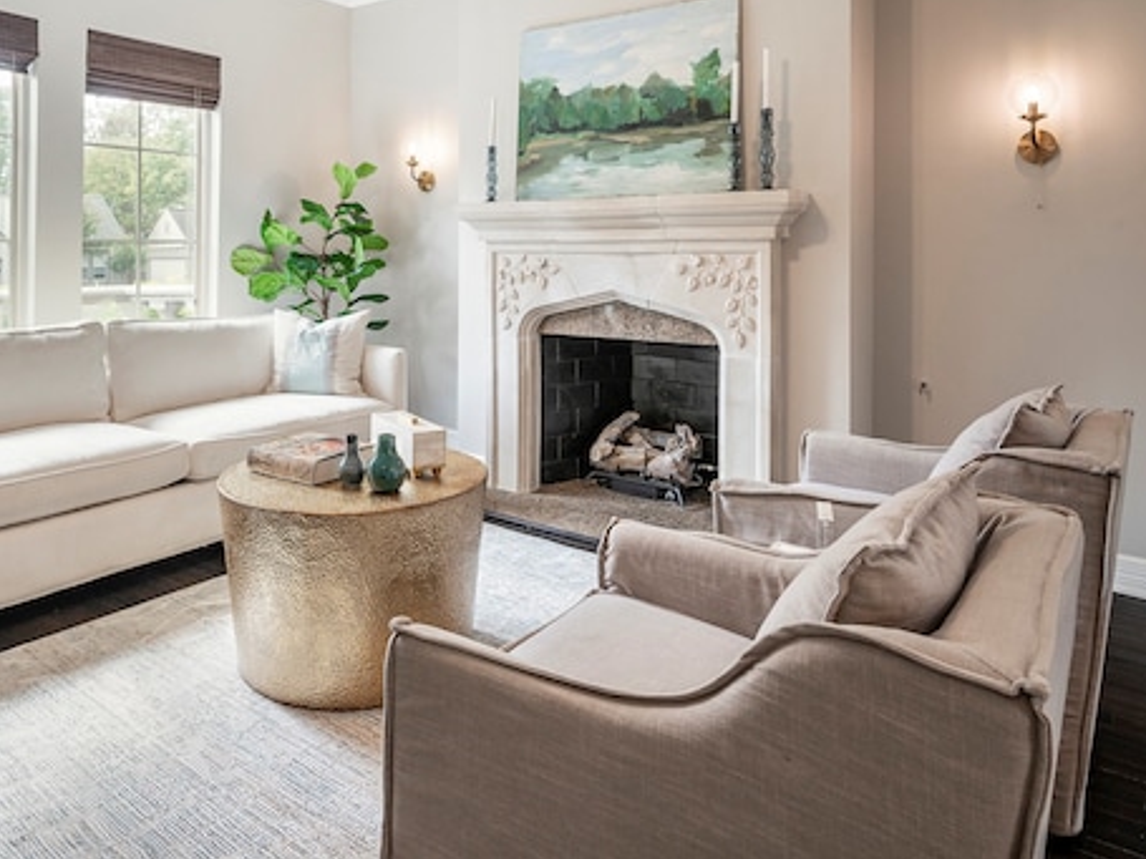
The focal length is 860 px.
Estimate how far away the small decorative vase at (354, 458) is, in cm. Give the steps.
Opposite edges: (356, 435), (348, 489)
True span ~ 15.8 cm
Span in pixels = sqrt((356 - 348)**2 + (489 - 435)**2) = 55 px
Depth = focal length * true span / span in pixels = 860 * 15.8 / 55 = 247.1 cm
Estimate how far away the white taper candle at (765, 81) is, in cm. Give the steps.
Opposite edges: (766, 47), (766, 109)
True span ~ 25.3 cm
Span in pixels = 109 - 47 = 62 px
Depth = focal length * true span / span in pixels = 860 * 25.3 / 62 = 350.9 cm
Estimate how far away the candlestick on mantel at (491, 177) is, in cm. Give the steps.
Opposite edges: (491, 144), (491, 202)
True span ~ 28.9 cm
Span in pixels = 202 - 144 = 58 px
Depth = focal length * true span / span in pixels = 860 * 28.9 / 58 = 428.5 cm
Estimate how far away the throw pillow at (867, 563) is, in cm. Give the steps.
Opposite edges: (757, 638), (976, 468)
True span ~ 36.4 cm
Span in pixels = sqrt((976 - 757)**2 + (638 - 468)**2) = 277 px
Depth = focal length * true span / span in pixels = 860 * 36.4 / 277 = 113.0 cm
